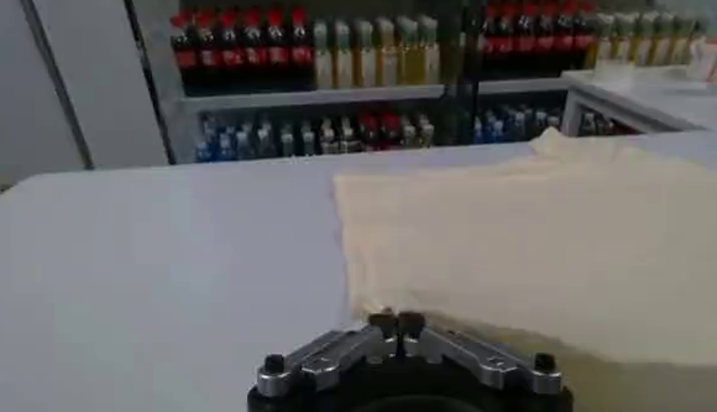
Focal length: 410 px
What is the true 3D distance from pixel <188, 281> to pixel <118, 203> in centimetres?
23.2 cm

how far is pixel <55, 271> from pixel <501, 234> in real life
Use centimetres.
47.8 cm

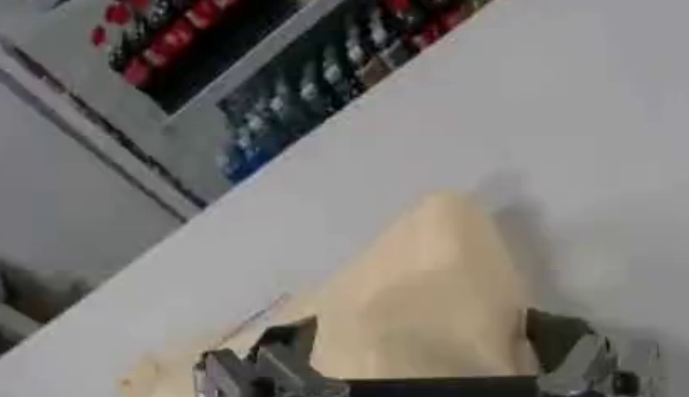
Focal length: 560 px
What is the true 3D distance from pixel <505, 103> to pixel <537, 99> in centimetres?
2.4 cm

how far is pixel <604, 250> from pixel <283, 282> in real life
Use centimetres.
22.2 cm

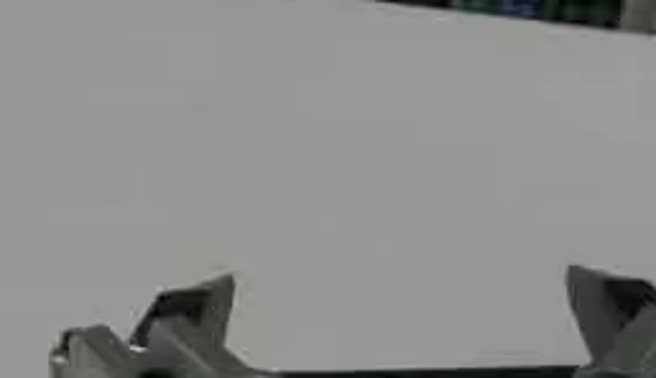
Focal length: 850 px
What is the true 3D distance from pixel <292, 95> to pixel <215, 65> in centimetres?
5.8 cm

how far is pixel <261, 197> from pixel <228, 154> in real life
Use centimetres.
4.2 cm

